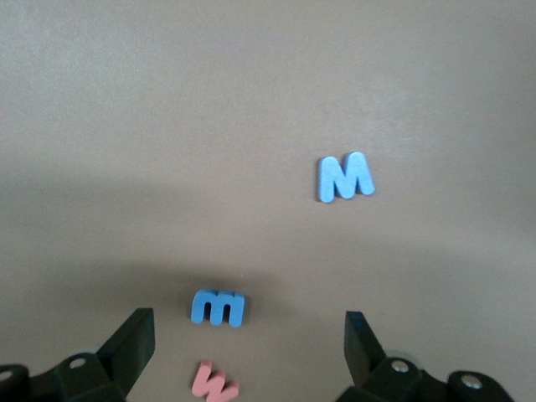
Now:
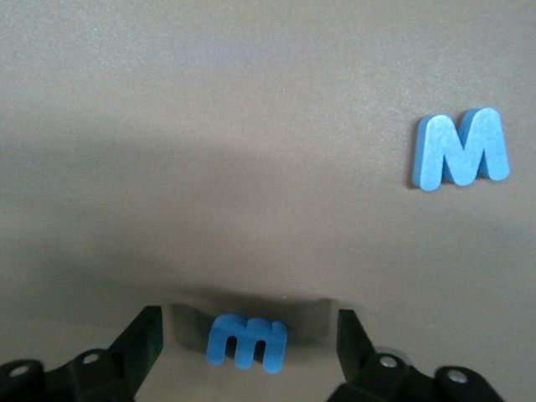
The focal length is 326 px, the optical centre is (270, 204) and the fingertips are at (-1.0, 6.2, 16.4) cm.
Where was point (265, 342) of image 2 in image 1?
[229, 305]
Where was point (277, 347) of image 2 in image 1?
[238, 309]
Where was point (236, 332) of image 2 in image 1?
[210, 299]
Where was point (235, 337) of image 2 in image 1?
[210, 302]
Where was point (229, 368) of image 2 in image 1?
[206, 325]
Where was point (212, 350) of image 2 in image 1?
[195, 313]
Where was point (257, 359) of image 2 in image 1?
[225, 317]
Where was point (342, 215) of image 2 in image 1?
[276, 220]
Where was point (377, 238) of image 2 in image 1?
[299, 234]
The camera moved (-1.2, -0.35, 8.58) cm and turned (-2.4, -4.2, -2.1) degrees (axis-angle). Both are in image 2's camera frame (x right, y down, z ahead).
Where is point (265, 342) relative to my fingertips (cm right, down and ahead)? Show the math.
Match in image 1: (229, 305)
Lens distortion: small
With the camera's turn undone = (229, 305) rotated by (2.4, 4.2, 2.1) degrees = (250, 288)
Parallax in y = 288 - 342 = -54 px
Pixels from centre = 288 - 204 = 84 px
Depth = (focal length * move down - pixels from centre * move ahead) / parallax = (326 * (-0.35) - 84 * 8.58) / (-54) = (-114.1 - 720.72) / (-54) = -834.82 / (-54) = 15.5 cm
Right of the camera = (x - centre x) * depth / focal length = (265 - 270) * 15.5 / 326 = -0.2 cm
Down from the camera = (y - centre y) * depth / focal length = (342 - 204) * 15.5 / 326 = 6.6 cm
Offset = (right, down, depth) - fingertips = (-0.2, 6.6, 15.5) - (-1.0, 6.2, 16.4) = (0.8, 0.4, -0.9) cm
Would the fingertips close on that exact spot? yes
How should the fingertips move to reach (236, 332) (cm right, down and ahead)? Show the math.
Match in image 1: (210, 299)
Lens distortion: small
With the camera's turn undone = (210, 299) rotated by (2.4, 4.2, 2.1) degrees = (232, 282)
Parallax in y = 282 - 332 = -50 px
Pixels from centre = 282 - 204 = 78 px
Depth = (focal length * move down - pixels from centre * move ahead) / parallax = (326 * (-0.35) - 78 * 8.58) / (-50) = (-114.1 - 669.24) / (-50) = -783.34 / (-50) = 15.7 cm
Right of the camera = (x - centre x) * depth / focal length = (236 - 270) * 15.7 / 326 = -1.6 cm
Down from the camera = (y - centre y) * depth / focal length = (332 - 204) * 15.7 / 326 = 6.2 cm
Offset = (right, down, depth) - fingertips = (-1.6, 6.2, 15.7) - (-1.0, 6.2, 16.4) = (-0.6, 0.0, -0.7) cm
Would the fingertips close on that exact spot? yes
